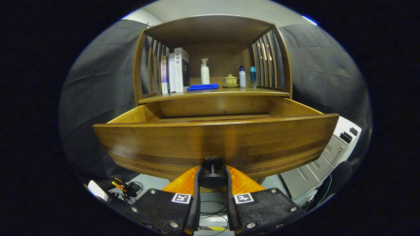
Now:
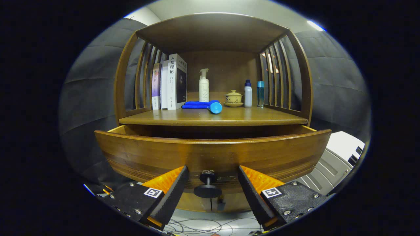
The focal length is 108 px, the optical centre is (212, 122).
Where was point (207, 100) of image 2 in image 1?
[208, 83]
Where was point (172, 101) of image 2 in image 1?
[179, 85]
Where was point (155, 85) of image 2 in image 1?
[163, 73]
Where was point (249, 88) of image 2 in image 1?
[243, 72]
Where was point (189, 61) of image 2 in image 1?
[190, 53]
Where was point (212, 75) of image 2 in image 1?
[211, 63]
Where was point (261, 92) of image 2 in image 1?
[254, 76]
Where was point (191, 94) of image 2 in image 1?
[194, 80]
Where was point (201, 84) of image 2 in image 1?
[202, 71]
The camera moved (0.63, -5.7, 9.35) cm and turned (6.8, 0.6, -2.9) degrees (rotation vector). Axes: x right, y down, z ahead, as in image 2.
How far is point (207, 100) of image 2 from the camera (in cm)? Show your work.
In image 1: (208, 83)
Lens distortion: too large to triangulate
Depth ≈ 45.6 cm
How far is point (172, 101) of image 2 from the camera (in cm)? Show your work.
In image 1: (179, 85)
Lens distortion: too large to triangulate
Depth ≈ 38.7 cm
